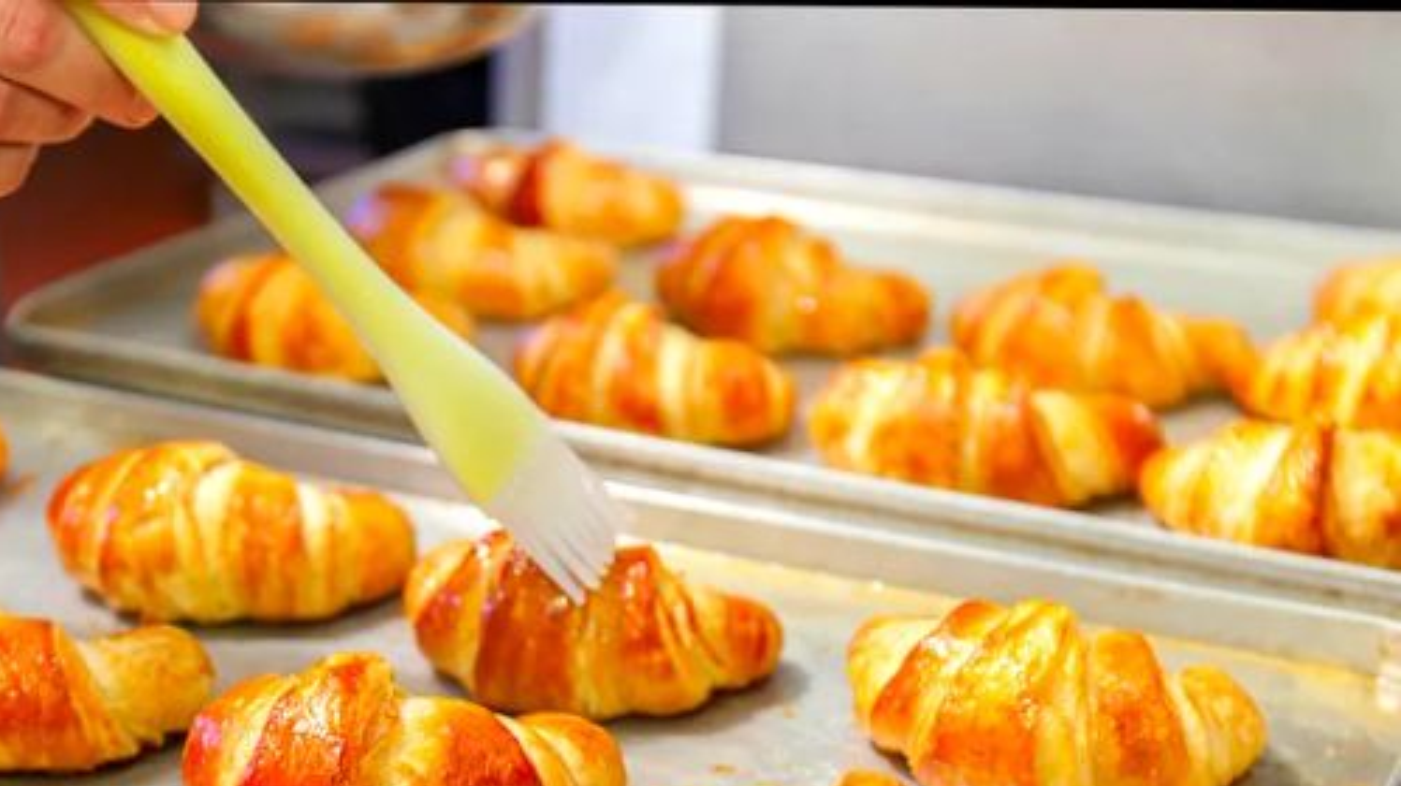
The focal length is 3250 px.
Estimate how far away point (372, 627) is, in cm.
87.1
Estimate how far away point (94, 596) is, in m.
0.888
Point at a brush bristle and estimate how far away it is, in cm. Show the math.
Pixel: (560, 515)
Opposite edges: (529, 450), (593, 588)
Size in pixels = √((593 - 529)² + (588 - 450)²) = 152 px
Actual size ≈ 3.7 cm
Distance = focal length · actual size / size in pixels = 3250 · 3.7 / 152 = 79.1 cm
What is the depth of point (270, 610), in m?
0.863
